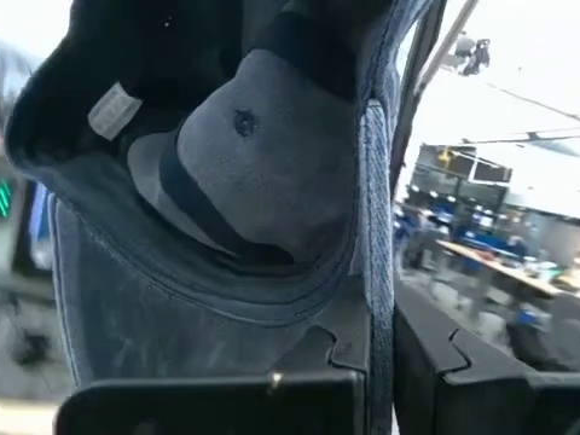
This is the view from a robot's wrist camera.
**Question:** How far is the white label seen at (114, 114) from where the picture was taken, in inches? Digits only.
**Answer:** 7.4

